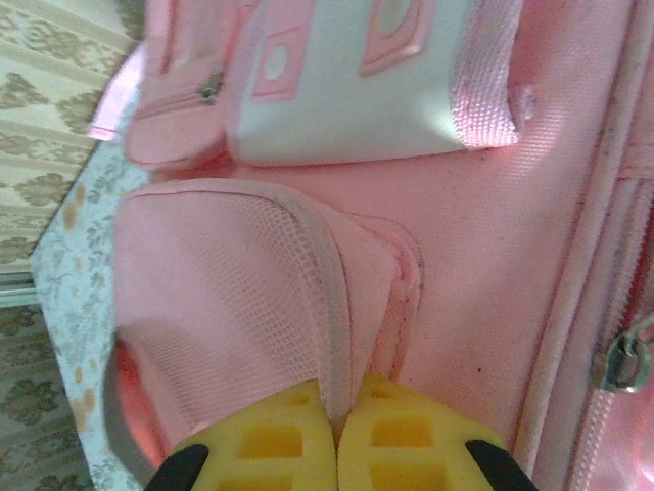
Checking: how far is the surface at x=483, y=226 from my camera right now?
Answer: 3.9 in
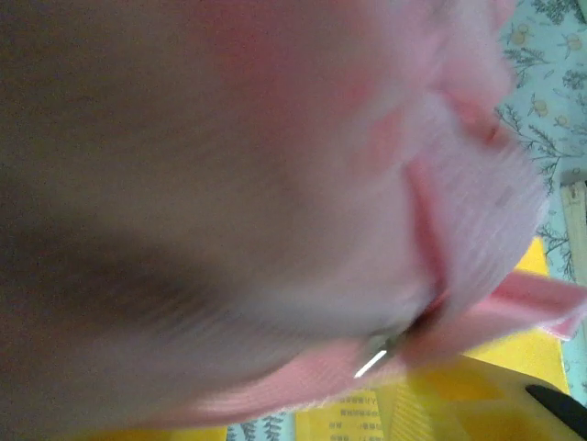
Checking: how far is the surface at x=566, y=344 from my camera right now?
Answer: 9.6 in
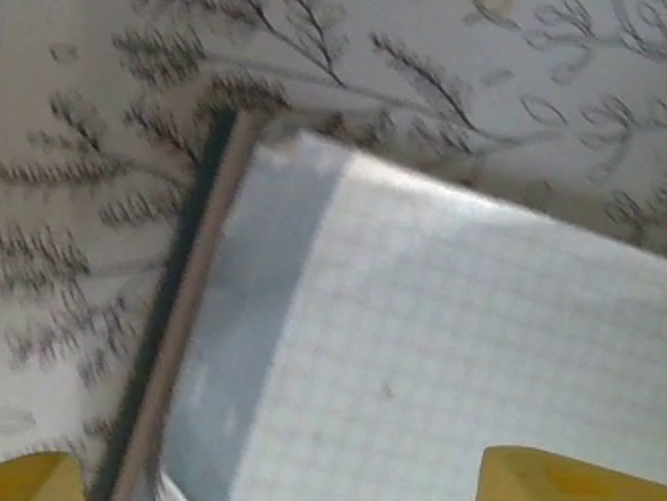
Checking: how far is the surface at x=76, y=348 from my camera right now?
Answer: 5.3 in
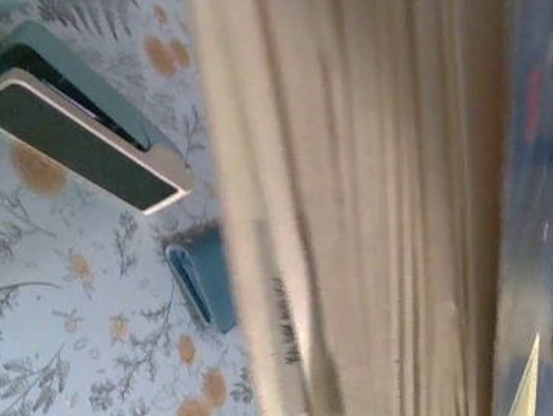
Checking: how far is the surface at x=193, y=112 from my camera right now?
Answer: 22.7 in
